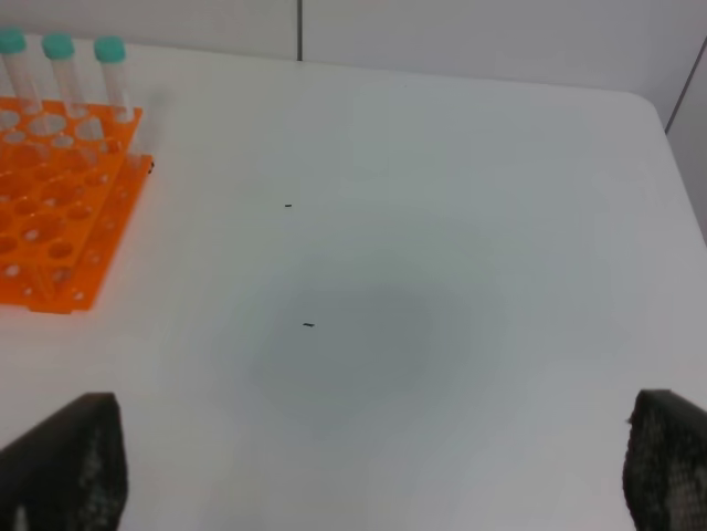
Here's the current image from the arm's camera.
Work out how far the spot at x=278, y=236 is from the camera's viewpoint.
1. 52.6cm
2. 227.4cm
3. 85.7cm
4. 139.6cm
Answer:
1
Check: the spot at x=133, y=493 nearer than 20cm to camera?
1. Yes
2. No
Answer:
2
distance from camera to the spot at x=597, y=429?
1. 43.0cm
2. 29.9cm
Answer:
1
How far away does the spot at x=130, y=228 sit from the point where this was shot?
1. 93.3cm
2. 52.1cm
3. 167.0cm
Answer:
2
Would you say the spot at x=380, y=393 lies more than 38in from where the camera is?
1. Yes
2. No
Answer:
2
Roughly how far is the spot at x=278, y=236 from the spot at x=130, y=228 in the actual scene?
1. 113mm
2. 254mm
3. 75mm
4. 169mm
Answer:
1
